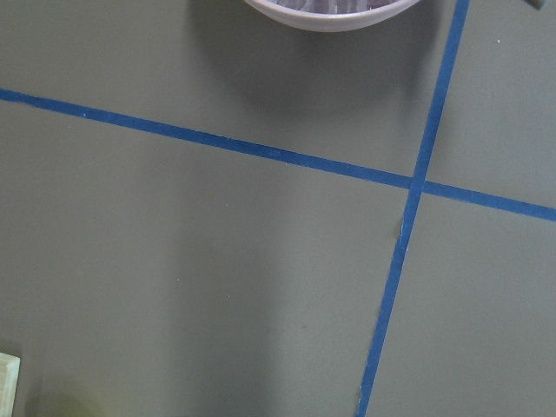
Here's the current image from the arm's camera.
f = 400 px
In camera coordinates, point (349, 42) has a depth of 13 inches.
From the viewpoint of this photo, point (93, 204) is 14 inches away.
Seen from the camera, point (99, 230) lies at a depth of 14 inches.
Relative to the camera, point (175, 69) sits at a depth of 13 inches.
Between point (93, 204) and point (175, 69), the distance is 5 inches.
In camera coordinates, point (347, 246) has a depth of 13 inches.
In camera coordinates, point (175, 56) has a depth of 13 inches.
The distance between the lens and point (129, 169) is 14 inches.
